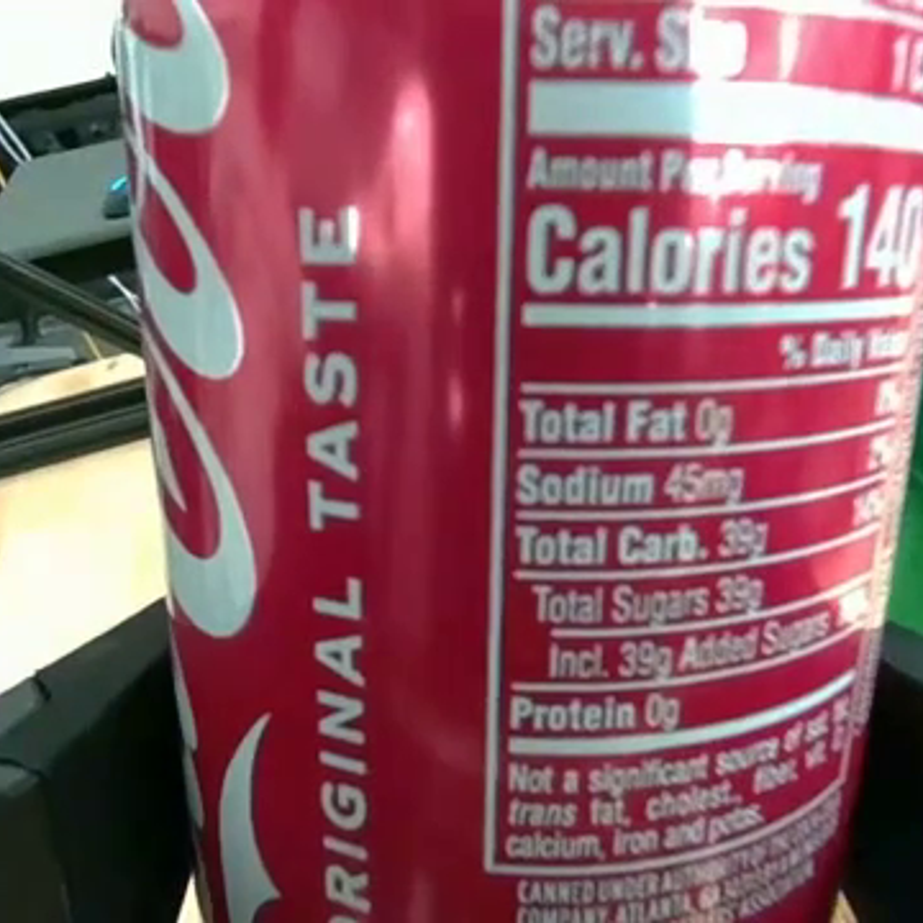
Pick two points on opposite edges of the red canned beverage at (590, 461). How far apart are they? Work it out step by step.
Actual size ~ 6.0 cm
Edges: (155, 461), (906, 461)
Apparent size = 906 - 155 = 751 px
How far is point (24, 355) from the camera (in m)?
2.905
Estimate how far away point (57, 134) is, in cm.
278.4
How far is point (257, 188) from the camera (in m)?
0.055
